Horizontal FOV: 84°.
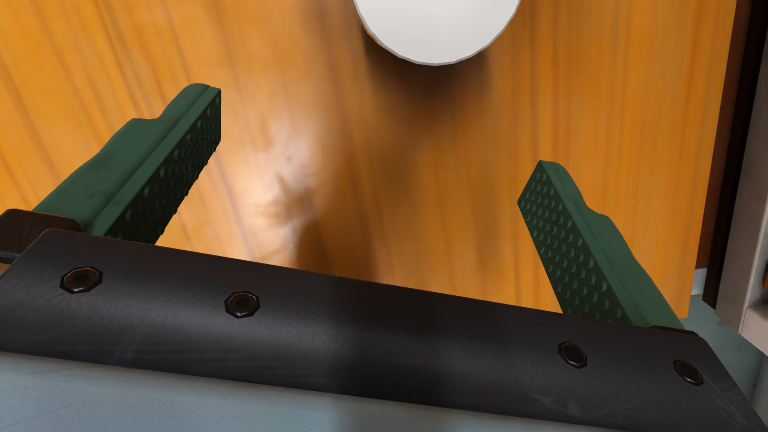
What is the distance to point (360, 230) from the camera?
286mm

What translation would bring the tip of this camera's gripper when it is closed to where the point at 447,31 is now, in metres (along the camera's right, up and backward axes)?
(0.025, 0.049, -0.015)

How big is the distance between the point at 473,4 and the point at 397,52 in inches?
1.33

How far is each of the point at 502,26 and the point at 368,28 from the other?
52mm

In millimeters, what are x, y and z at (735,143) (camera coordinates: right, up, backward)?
(235, 49, -285)

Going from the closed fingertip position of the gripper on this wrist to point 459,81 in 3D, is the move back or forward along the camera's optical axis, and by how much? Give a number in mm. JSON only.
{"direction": "forward", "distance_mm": 100}

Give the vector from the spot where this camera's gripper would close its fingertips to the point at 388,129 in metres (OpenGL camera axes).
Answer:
(0.003, 0.030, -0.109)

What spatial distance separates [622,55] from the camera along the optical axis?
0.25 metres

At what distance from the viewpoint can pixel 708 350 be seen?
75mm

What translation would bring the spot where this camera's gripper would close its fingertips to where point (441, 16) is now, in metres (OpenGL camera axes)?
(0.023, 0.054, -0.013)

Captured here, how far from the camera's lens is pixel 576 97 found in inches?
10.13

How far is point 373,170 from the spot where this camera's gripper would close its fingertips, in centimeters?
11.9

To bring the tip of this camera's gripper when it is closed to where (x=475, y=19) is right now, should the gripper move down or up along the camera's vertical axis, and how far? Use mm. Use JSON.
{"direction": "up", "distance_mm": 53}

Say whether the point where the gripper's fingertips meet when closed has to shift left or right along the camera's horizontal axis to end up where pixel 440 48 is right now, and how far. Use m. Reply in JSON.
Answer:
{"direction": "right", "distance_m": 0.023}

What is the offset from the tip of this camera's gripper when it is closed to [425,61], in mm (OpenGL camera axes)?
(17, 38, -19)

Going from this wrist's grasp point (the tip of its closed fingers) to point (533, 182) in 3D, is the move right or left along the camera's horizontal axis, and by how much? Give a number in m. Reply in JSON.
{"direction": "right", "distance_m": 0.055}

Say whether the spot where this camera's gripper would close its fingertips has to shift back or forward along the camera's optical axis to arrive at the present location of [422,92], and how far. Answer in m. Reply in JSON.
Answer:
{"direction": "forward", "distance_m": 0.101}

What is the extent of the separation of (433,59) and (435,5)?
1.9 centimetres

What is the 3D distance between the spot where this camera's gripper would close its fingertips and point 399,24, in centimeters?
5.3

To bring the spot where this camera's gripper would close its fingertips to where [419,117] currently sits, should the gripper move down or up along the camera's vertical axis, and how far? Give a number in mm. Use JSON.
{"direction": "up", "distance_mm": 36}
